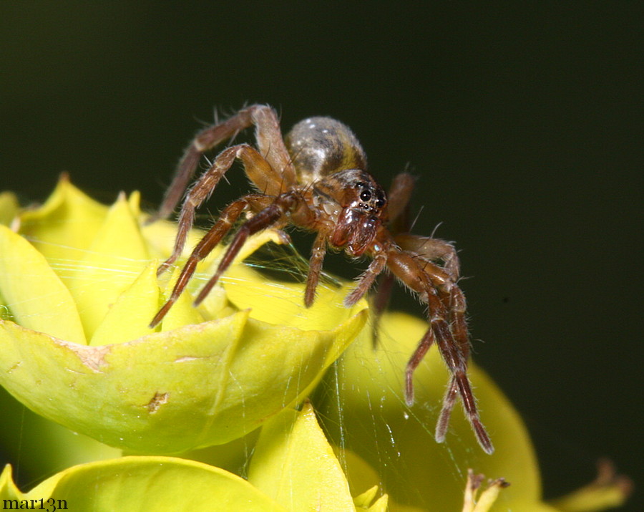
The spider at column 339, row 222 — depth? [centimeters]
About 2.8 cm.
